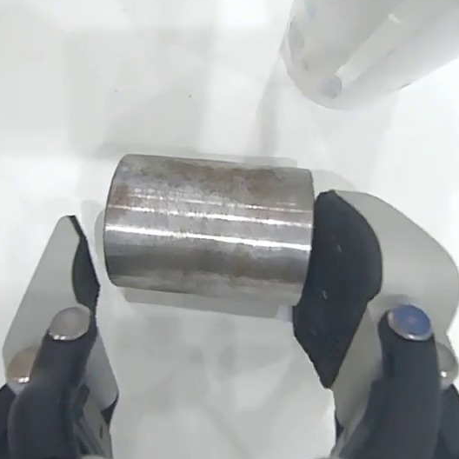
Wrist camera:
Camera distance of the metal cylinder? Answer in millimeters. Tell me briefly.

The depth is 106 millimetres.

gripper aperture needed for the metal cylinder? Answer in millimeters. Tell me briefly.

36 millimetres, roughly.

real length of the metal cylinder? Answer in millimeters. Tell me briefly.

I'd say 53 millimetres.

